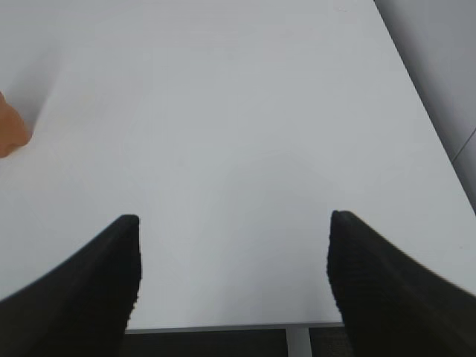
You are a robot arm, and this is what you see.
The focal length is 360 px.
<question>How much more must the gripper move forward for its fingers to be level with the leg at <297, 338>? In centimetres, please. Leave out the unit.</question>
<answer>16.1</answer>
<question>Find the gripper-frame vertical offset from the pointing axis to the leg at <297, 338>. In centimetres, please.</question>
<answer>down 23.7</answer>
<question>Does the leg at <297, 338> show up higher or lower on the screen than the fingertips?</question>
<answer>Lower.</answer>
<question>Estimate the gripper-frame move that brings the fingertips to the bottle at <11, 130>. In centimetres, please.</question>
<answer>left 25.2, then down 6.6, then forward 30.8</answer>
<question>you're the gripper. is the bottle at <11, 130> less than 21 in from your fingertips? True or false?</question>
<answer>True.</answer>
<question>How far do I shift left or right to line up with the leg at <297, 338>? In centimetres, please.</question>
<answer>right 6.4</answer>
